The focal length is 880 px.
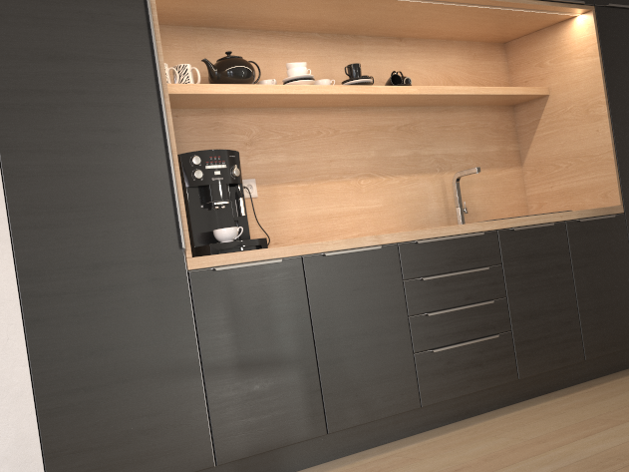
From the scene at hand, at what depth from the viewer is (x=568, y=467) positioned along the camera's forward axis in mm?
2837

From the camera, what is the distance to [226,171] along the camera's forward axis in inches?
132

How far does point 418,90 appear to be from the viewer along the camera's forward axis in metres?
4.34

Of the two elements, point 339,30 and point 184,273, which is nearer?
point 184,273

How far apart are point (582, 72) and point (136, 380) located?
306 centimetres

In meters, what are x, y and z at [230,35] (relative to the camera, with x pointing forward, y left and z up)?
(4.02, 0.38, 0.90)

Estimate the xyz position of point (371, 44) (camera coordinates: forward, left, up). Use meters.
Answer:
(4.54, -0.29, 0.97)

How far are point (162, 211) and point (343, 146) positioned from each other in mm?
1505

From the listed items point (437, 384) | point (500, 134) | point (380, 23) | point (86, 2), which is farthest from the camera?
point (500, 134)

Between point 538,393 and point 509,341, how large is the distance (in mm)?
352

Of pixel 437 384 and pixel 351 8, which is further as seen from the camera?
pixel 351 8

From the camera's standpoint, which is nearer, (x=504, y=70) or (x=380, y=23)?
(x=380, y=23)

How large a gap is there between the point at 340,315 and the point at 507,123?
2.15 m

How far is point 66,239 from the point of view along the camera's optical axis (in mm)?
2819

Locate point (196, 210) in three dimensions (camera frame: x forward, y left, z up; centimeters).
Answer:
(329, 44, 10)

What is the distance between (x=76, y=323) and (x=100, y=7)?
1066 mm

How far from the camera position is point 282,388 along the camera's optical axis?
325 centimetres

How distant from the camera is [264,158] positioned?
13.3 ft

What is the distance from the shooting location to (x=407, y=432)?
144 inches

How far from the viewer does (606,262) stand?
14.9 ft

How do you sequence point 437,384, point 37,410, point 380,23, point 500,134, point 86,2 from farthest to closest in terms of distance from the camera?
point 500,134 > point 380,23 > point 437,384 > point 86,2 > point 37,410

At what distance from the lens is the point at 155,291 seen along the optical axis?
2986 millimetres

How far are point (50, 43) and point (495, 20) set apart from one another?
8.33 ft
